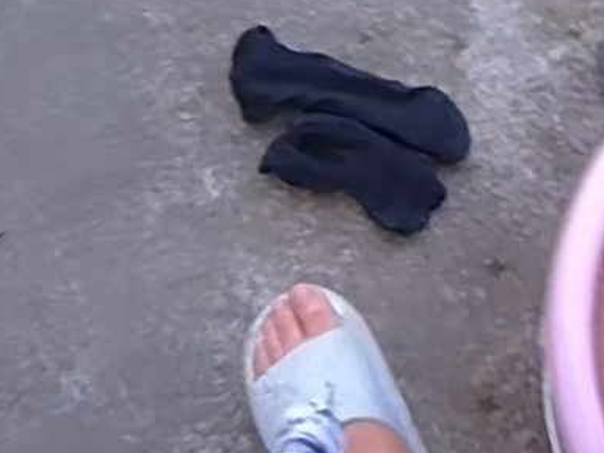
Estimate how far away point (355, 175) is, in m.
0.723
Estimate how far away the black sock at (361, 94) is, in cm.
76.0
